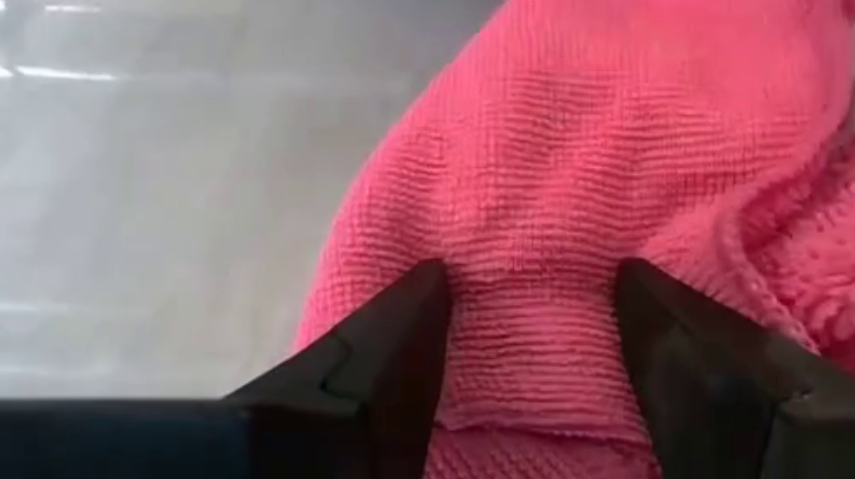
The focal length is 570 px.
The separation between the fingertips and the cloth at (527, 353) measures 0.015 m.
